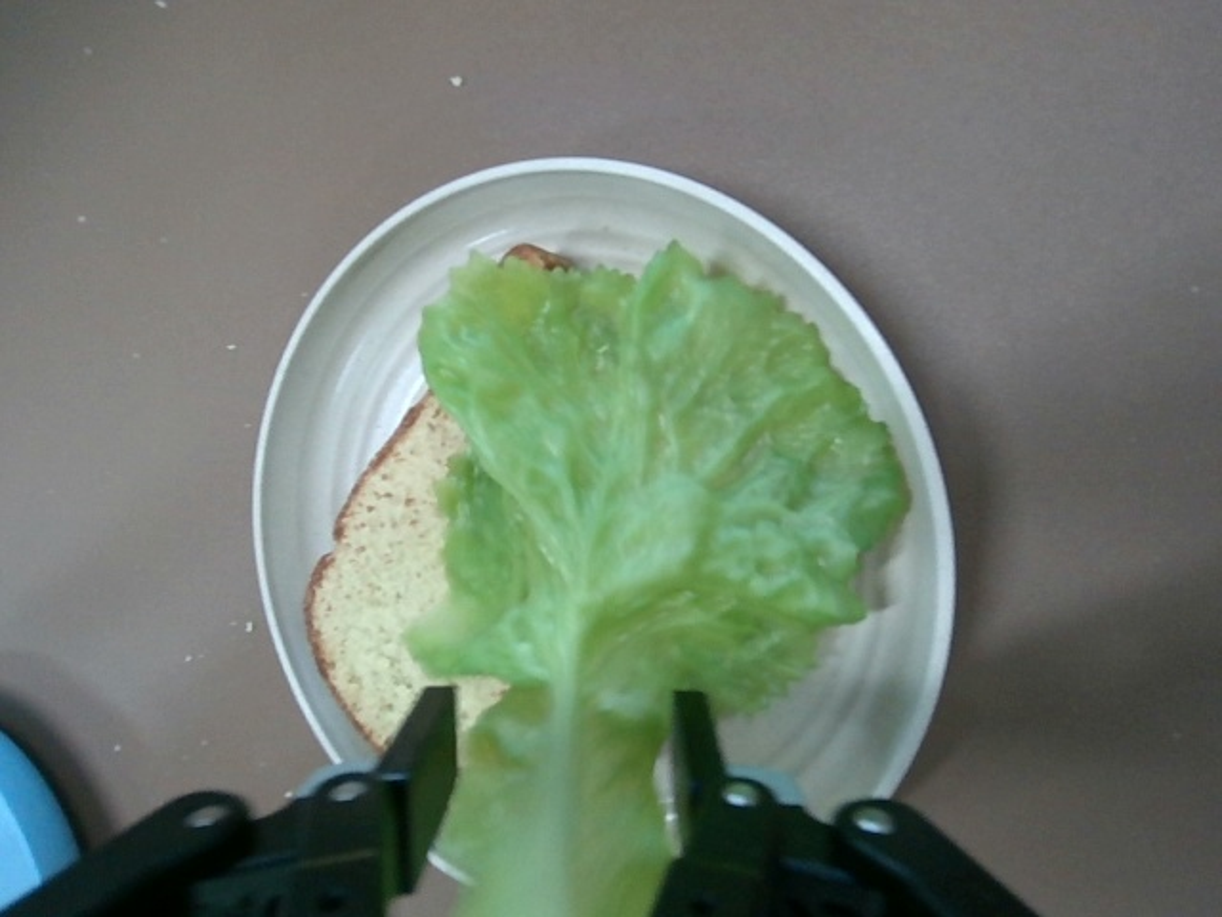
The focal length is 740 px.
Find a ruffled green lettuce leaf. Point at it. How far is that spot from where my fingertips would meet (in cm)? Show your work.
Where the fingertips would meet: pixel (567, 731), depth ≈ 16.4 cm
Ruffled green lettuce leaf: pixel (650, 488), depth ≈ 16.2 cm
Ahead = object depth - fingertip depth = 16.2 - 16.4 = -0.2 cm
Right of the fingertips ≈ 1.8 cm
Down from the fingertips ≈ -5.4 cm
Straight-line distance = √(ahead² + right² + down²) = √((-0.2)² + 1.8² + (-5.4)²) = 5.7 cm
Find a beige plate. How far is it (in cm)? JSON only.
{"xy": [329, 383], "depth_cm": 22.6}
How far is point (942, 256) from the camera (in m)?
0.17
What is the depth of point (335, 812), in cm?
11.1
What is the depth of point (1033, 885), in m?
0.17
